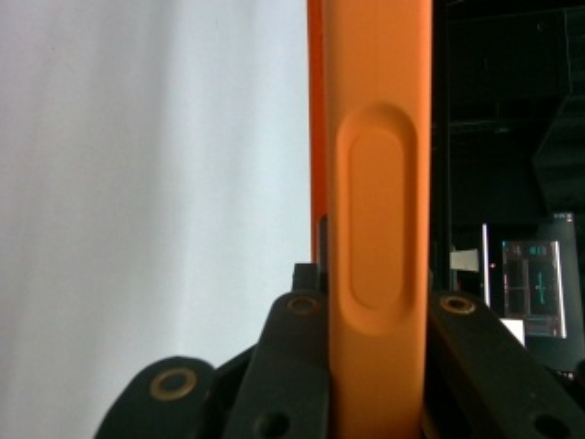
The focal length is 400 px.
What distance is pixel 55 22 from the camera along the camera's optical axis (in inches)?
5.20

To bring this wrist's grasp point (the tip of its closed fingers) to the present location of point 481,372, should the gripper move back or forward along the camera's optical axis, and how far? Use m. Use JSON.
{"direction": "back", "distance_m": 0.059}

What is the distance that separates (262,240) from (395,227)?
213mm

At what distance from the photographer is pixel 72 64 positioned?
0.450 ft

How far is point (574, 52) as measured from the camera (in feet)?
6.241

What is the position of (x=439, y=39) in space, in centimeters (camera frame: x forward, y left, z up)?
(120.9, -46.4, 56.7)

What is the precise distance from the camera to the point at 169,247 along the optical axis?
178 mm

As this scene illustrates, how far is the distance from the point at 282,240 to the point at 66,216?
167 millimetres

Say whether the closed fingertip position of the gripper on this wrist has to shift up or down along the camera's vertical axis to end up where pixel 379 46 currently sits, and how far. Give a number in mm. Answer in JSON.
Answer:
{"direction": "up", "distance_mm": 28}

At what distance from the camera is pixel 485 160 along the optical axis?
1.842 metres

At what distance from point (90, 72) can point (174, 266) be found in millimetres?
83

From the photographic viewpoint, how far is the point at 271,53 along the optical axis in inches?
10.84

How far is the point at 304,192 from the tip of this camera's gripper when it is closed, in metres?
0.219

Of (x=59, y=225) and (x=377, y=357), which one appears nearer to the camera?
(x=377, y=357)

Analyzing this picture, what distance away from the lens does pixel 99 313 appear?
0.145 metres

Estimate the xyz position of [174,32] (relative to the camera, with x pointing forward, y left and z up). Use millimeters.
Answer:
(184, 53, 85)

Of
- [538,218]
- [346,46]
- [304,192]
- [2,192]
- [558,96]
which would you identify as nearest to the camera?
[346,46]

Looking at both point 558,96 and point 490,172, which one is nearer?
point 558,96

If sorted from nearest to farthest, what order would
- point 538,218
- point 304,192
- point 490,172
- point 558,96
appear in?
point 304,192, point 558,96, point 538,218, point 490,172

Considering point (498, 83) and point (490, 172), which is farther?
point (490, 172)

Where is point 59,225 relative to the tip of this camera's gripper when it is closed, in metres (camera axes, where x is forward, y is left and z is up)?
(0.021, 0.092, 0.006)

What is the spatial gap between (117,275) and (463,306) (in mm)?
126

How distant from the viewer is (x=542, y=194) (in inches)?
61.00

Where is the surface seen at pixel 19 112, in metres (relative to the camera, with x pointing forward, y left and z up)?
(0.121, 0.079, 0.031)

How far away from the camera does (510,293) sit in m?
1.492

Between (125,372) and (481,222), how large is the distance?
62.88 inches

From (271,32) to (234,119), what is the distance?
0.288 feet
